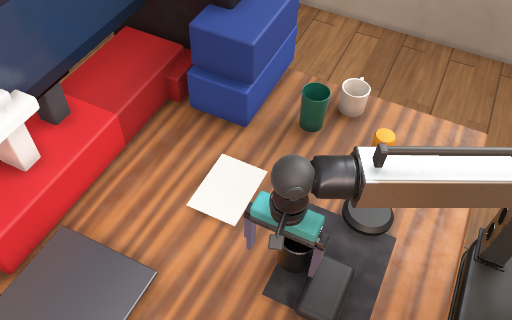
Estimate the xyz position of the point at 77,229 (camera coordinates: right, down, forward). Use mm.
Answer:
(-406, 158, 1074)

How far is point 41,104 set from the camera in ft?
3.512

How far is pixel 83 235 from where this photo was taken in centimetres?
101.7

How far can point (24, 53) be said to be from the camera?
93.1 cm

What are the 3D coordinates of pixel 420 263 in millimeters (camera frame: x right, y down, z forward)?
(365, 230, 1046)

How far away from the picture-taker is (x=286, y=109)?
4.401ft

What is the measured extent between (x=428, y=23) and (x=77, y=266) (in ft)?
8.042

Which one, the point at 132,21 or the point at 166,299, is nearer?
the point at 166,299

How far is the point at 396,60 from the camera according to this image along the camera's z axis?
2.681 meters

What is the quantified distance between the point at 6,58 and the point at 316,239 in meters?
0.672

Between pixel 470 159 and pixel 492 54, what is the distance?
2.257m

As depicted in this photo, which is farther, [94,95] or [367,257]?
[94,95]

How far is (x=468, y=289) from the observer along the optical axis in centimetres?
152.0

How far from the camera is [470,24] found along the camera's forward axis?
263.1cm

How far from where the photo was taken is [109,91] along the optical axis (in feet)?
3.911

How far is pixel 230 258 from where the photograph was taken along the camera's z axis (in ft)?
3.411

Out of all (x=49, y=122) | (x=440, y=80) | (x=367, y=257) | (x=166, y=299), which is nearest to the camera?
(x=166, y=299)

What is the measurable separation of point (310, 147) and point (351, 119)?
0.536ft

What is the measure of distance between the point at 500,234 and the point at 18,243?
134.0 cm

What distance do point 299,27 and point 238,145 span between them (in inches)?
70.98

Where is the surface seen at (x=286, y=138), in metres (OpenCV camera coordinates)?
(0.082, -0.058, 1.271)

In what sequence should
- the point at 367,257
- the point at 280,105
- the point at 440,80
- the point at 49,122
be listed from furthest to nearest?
1. the point at 440,80
2. the point at 280,105
3. the point at 49,122
4. the point at 367,257

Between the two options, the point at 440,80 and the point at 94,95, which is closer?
the point at 94,95
